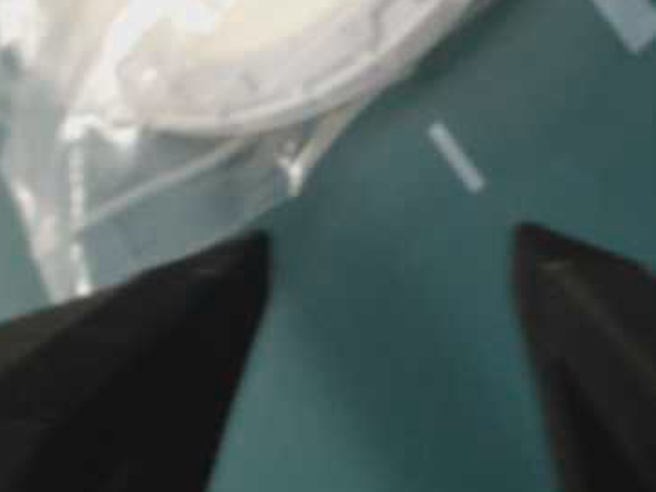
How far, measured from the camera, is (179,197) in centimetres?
28.1

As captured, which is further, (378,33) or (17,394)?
(378,33)

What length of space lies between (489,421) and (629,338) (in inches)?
5.55

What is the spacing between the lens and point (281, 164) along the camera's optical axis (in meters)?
0.27

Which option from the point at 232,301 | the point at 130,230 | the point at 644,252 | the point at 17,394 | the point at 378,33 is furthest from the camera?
the point at 130,230

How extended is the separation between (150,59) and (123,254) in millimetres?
48

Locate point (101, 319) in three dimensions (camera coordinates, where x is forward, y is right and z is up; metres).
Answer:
(0.114, -0.022, -0.007)

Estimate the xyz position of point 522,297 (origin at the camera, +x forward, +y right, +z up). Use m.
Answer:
(0.144, 0.024, -0.006)

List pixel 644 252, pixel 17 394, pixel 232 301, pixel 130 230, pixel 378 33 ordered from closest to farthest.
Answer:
pixel 17 394, pixel 232 301, pixel 644 252, pixel 378 33, pixel 130 230

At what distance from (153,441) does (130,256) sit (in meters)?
0.17

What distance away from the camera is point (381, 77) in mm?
253

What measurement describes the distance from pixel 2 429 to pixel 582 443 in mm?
63

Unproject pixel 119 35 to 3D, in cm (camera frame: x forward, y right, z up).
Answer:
(29.0, -5.1, 5.1)

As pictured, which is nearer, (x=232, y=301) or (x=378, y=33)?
(x=232, y=301)

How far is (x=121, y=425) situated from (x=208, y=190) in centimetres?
17.4

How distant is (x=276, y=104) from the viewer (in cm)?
26.6

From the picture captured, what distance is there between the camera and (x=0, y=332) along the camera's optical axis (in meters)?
0.11

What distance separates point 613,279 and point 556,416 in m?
0.02

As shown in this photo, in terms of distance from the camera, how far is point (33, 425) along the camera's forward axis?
0.291ft

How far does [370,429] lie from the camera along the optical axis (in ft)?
0.83

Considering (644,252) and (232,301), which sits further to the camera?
(644,252)

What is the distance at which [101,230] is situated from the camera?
0.29m

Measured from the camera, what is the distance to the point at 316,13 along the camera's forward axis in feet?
0.86
